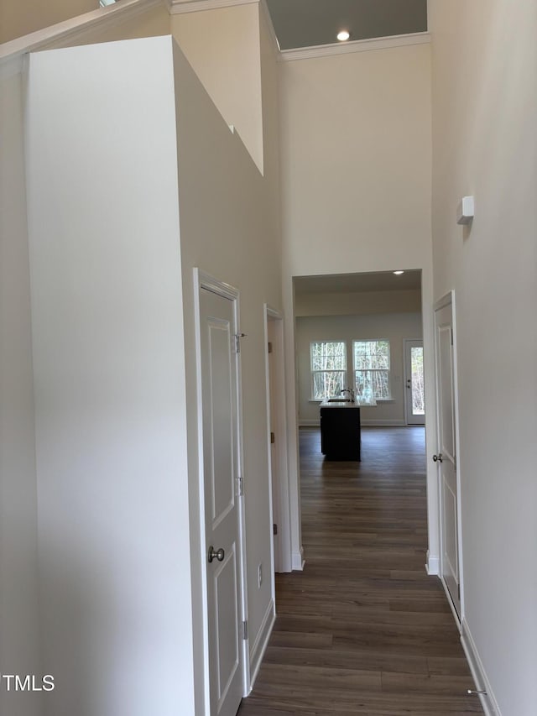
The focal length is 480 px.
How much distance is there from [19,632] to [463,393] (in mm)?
2436

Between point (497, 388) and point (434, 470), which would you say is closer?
point (497, 388)

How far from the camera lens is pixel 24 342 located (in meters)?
1.75

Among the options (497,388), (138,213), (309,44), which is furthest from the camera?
(309,44)

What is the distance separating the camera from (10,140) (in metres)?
1.70

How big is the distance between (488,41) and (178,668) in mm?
2868

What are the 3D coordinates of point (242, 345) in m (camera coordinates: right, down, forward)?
(-0.14, -0.07, 2.60)

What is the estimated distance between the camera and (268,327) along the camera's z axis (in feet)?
12.7

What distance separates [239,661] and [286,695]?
1.12 feet

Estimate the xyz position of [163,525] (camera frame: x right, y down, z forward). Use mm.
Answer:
(-381, 604, 1735)

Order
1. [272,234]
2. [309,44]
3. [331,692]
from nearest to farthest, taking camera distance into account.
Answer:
[331,692] < [272,234] < [309,44]

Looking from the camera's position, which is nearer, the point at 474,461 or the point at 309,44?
the point at 474,461

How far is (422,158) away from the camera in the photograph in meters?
3.93

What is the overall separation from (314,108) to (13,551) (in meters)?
3.86

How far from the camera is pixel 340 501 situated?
228 inches

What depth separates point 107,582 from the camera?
69.7 inches

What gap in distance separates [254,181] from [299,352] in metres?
9.00

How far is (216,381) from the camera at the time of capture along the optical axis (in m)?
2.12

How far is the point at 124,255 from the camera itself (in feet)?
5.72

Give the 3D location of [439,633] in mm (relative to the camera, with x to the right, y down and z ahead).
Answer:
(1088, 1754, 3059)

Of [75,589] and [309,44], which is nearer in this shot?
[75,589]

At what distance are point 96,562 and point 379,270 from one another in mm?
3107

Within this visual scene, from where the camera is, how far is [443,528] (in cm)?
371
